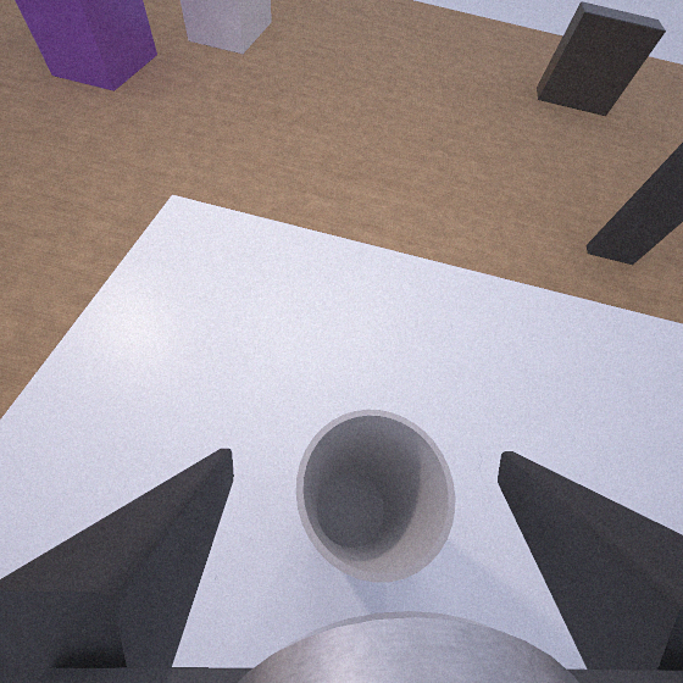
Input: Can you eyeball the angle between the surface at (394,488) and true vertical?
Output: around 7 deg
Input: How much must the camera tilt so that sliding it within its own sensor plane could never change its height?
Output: around 31 deg
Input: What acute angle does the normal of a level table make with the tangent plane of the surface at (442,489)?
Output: around 9 deg
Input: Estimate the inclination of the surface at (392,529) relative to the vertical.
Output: around 7 deg
